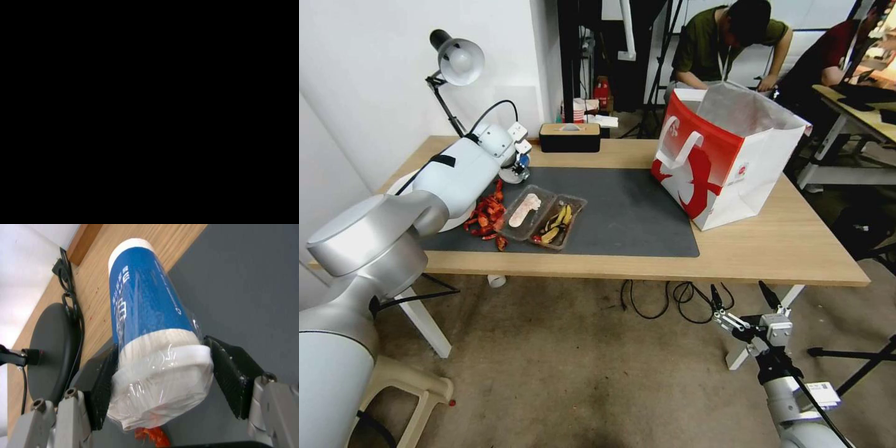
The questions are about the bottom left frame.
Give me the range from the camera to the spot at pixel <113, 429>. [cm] About 21 centimeters.
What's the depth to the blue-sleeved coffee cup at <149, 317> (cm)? The camera is 12 centimeters from the blue-sleeved coffee cup at <149, 317>.
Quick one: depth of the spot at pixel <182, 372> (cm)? Depth: 11 centimeters.
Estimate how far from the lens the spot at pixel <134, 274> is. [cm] Maybe 15 centimeters.
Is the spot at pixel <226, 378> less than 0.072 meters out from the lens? No
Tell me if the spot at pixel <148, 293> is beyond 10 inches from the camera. No
